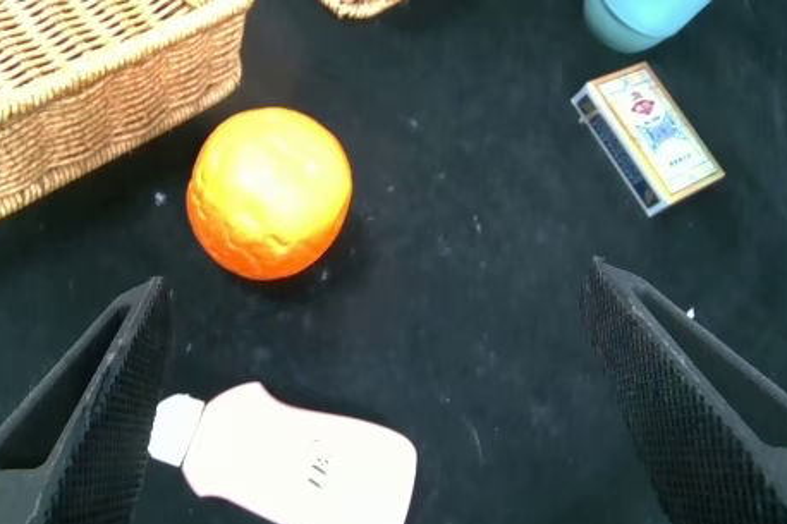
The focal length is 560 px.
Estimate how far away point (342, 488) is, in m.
0.227
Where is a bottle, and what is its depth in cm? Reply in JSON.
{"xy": [291, 468], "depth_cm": 22.5}
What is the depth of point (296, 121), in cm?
23.5
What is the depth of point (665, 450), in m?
0.091
